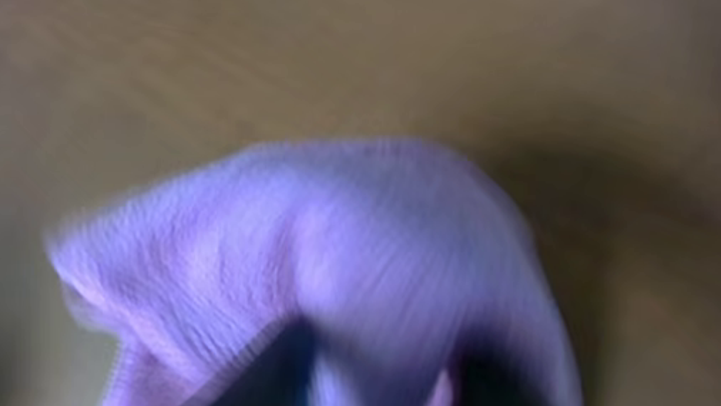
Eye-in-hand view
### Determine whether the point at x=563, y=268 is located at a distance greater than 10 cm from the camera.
Yes

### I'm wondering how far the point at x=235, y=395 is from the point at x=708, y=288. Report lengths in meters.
0.220 m or so.

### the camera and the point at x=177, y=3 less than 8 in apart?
No

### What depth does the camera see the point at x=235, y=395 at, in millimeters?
64 mm, roughly.

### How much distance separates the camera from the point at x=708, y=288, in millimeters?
Somewhere near 201 mm.

